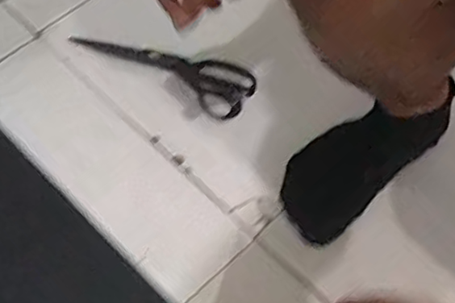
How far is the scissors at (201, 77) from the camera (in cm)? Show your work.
Opposite edges: (71, 36), (230, 120)
Real size parallel to the image plane ≈ 22.9 cm
Size in the image = √((230 − 71)² + (120 − 36)²) = 180 px
Focal length ≈ 600 px
Distance = focal length × real size / size in the image = 600 × 22.9 / 180 = 76.3 cm
